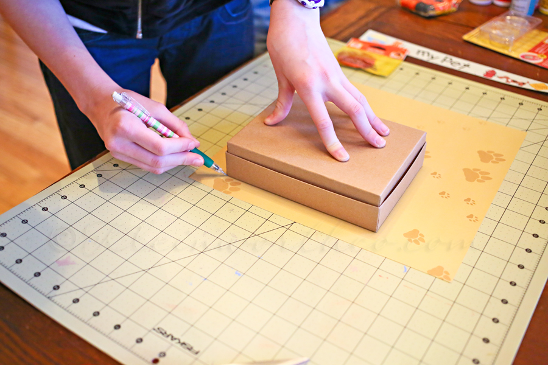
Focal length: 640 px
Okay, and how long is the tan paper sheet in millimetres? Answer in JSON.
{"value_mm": 329}

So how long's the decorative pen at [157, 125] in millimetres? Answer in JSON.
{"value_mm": 142}

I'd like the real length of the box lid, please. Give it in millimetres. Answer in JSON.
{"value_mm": 186}

